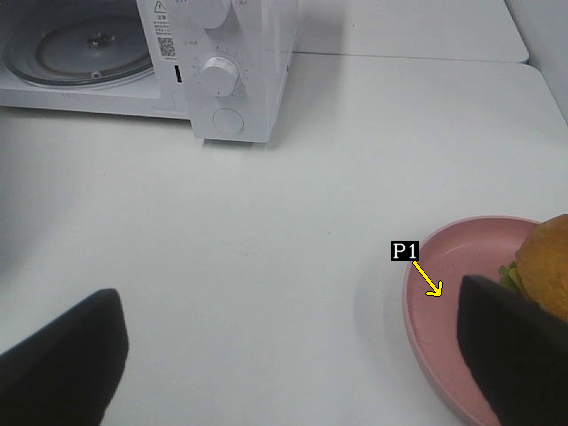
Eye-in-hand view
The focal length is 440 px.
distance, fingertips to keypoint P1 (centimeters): 31
